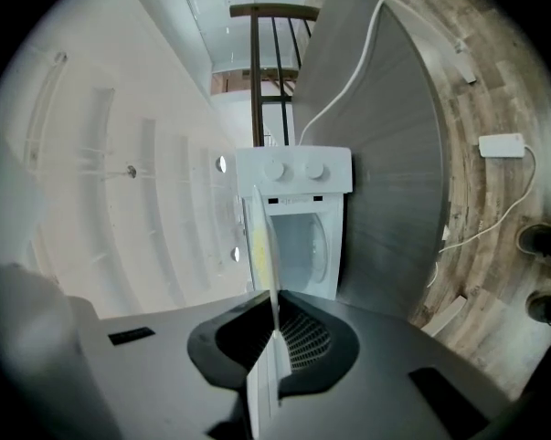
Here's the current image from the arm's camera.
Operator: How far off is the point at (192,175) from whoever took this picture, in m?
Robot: It's 4.499 m away.
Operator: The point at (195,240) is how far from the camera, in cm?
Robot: Depth: 459.6 cm.
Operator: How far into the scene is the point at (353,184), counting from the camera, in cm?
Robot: 29.2 cm.
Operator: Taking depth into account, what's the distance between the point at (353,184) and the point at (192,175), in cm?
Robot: I get 551.2 cm.
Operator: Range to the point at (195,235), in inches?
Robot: Around 182.7 in.
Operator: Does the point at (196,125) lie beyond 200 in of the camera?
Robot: No
